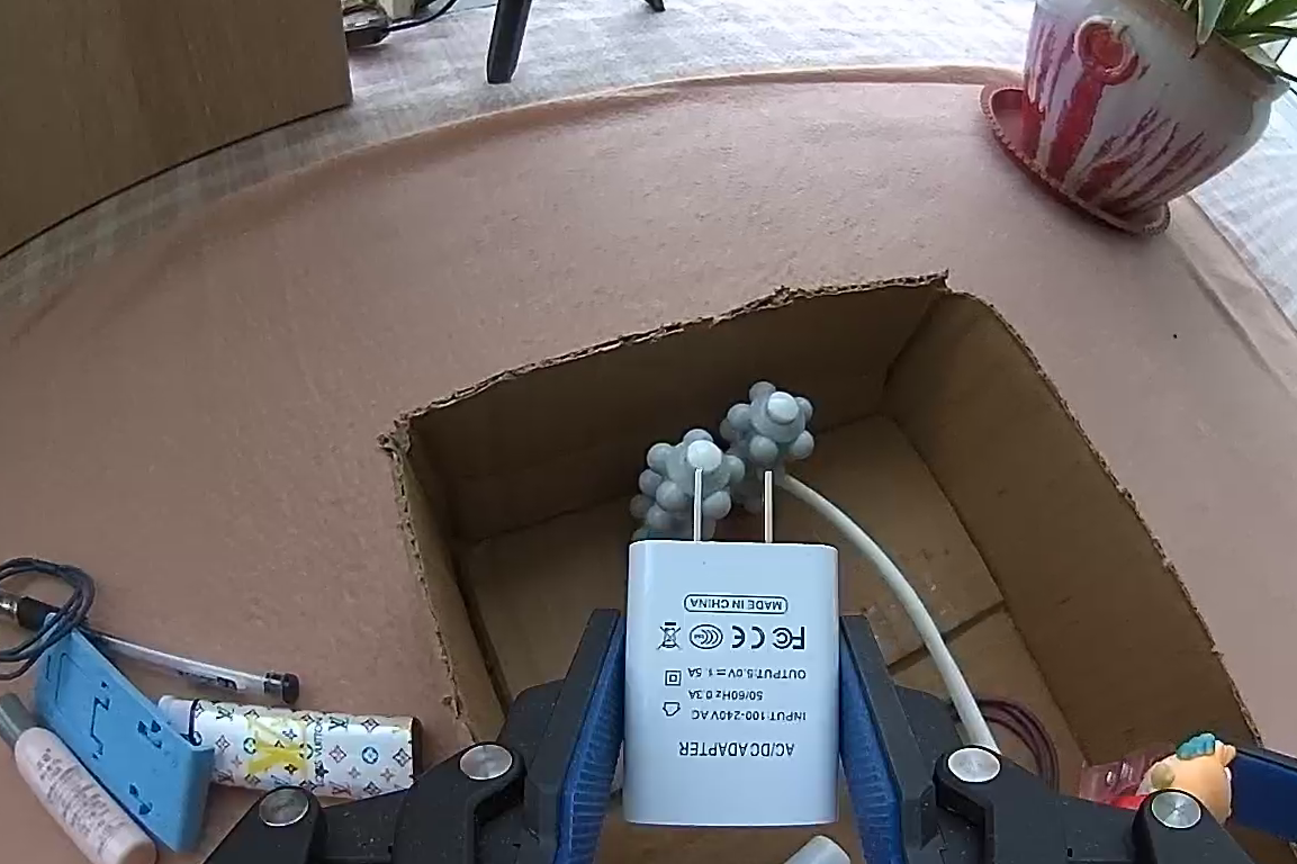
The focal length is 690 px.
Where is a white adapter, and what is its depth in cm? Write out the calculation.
Pixel: (728, 627)
Edge pixels: (624, 682), (837, 684)
Size in the image = sqrt((837 - 624)**2 + (684 - 682)**2) = 213 px
Physical size ~ 3.3 cm
Depth = focal length * physical size / size in the image = 690 * 3.3 / 213 = 10.7 cm
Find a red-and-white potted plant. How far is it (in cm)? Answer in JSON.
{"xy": [1153, 79], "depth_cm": 26.9}
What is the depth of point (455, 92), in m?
0.303
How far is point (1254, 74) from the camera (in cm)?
24.8
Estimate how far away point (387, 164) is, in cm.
26.0
